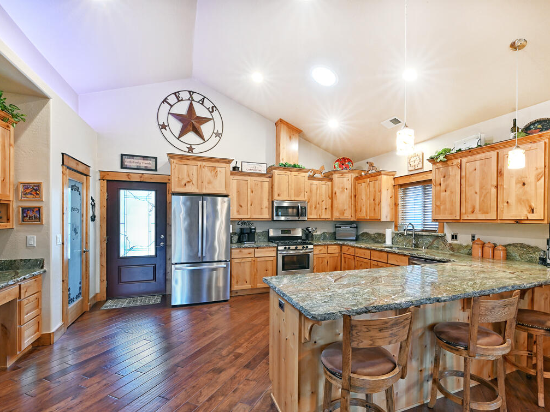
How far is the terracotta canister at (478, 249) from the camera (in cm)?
339.0
